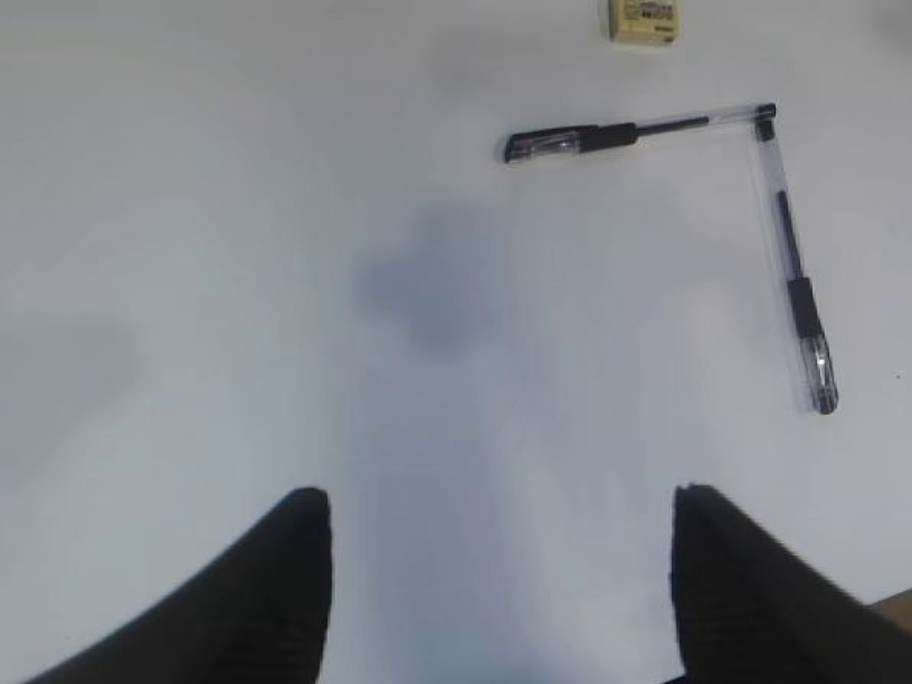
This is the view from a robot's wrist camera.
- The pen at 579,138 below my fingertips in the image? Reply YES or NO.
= NO
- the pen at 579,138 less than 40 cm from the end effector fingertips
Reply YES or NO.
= YES
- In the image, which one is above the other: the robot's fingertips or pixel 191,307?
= pixel 191,307
